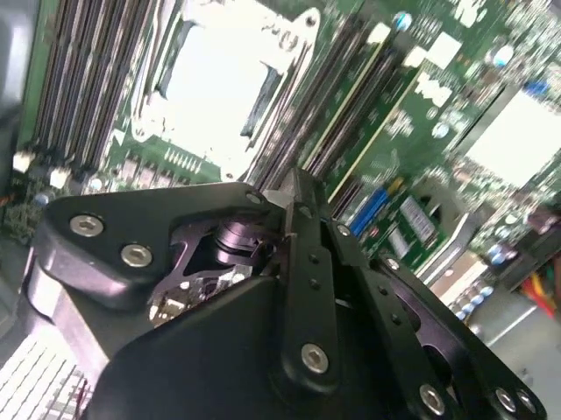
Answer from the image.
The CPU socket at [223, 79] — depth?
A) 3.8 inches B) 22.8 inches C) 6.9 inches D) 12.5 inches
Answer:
C
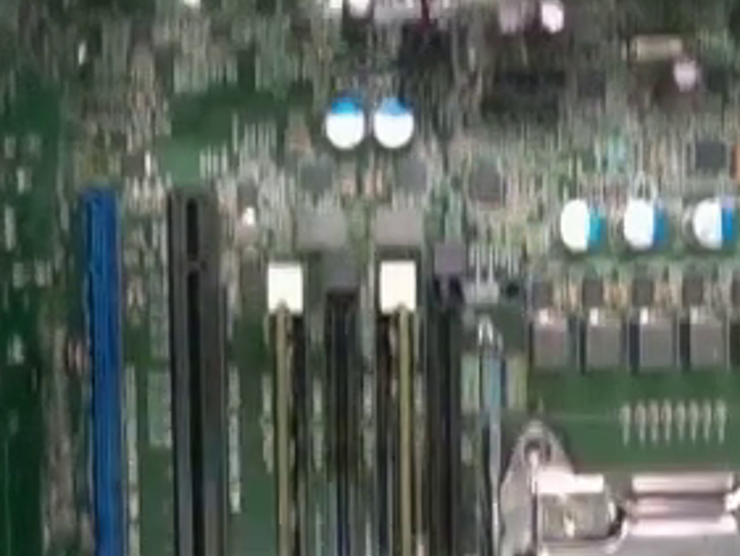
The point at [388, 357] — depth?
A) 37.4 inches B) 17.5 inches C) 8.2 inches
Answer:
C
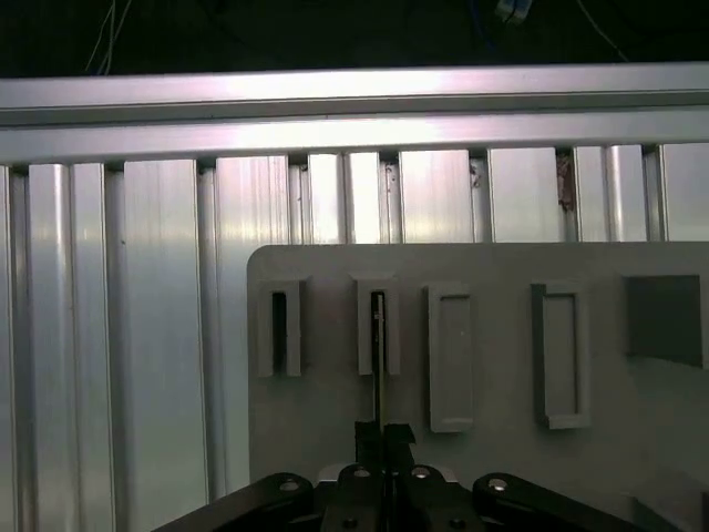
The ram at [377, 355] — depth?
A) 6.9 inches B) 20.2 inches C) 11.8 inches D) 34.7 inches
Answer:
A
